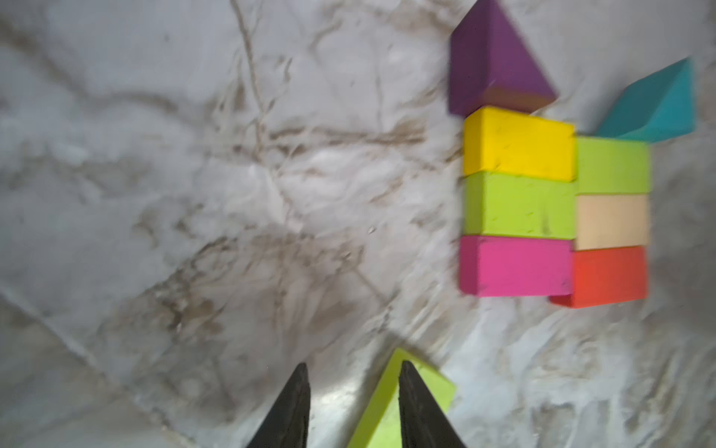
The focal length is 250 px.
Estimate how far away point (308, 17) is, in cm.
11.9
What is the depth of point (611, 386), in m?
0.162
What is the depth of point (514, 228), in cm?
12.7
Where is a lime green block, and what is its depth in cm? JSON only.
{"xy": [513, 206], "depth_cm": 12.8}
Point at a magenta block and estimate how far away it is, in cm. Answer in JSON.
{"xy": [505, 266], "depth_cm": 12.6}
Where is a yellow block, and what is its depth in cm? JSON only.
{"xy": [515, 143], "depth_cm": 12.9}
